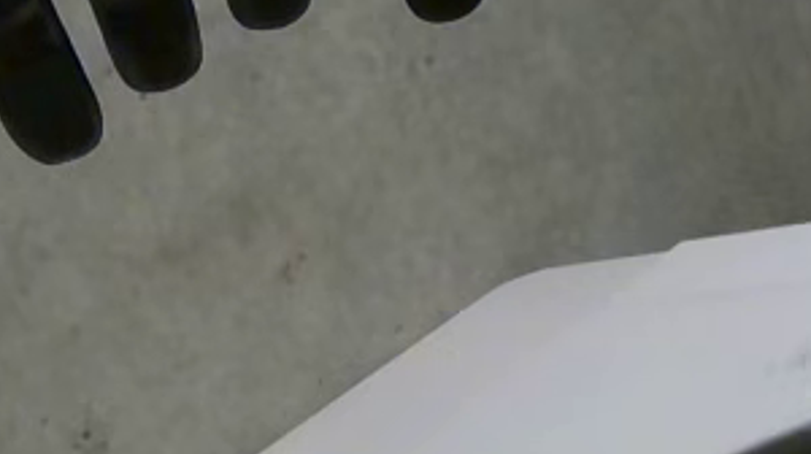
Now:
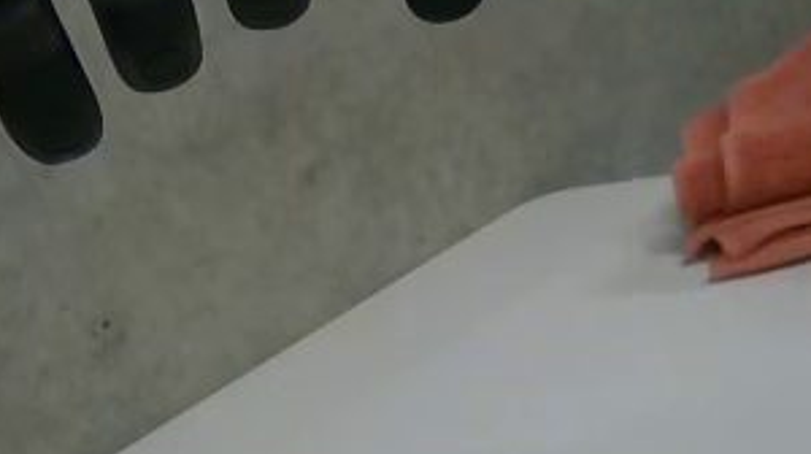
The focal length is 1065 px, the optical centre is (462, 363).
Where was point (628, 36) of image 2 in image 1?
[596, 113]
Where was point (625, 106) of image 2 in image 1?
[597, 182]
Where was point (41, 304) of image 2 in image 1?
[21, 418]
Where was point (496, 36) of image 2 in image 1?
[466, 122]
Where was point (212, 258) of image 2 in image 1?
[191, 361]
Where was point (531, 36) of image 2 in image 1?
[500, 120]
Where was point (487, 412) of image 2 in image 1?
out of view
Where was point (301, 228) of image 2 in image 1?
[279, 325]
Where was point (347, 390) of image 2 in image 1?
out of view
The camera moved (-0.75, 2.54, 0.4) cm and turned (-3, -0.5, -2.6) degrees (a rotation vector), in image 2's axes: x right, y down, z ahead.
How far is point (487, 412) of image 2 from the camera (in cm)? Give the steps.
Same point in image 1: out of view, so can't triangulate
Depth by eye ≈ 54.1 cm
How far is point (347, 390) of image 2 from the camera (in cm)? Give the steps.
Same point in image 1: out of view, so can't triangulate
Depth by eye ≈ 64.9 cm
